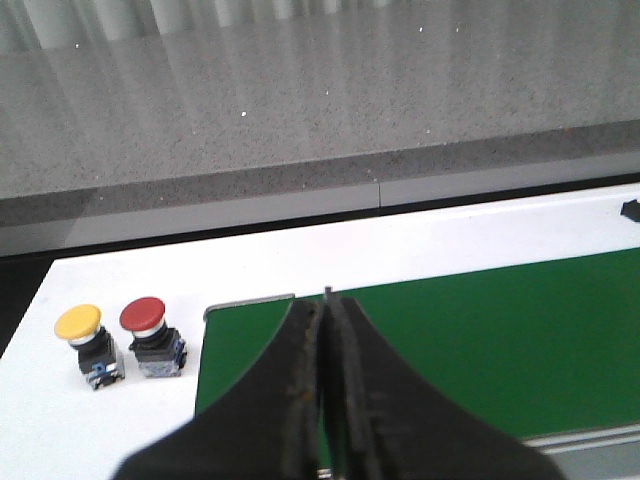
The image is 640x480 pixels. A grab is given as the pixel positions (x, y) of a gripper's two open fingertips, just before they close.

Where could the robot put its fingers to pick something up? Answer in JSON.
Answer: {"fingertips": [[119, 351], [184, 318]]}

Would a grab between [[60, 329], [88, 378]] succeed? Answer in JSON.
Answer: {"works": true}

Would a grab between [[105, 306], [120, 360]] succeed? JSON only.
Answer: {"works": false, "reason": "slips"}

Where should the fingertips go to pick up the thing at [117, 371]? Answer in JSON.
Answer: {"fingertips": [[56, 362], [122, 323]]}

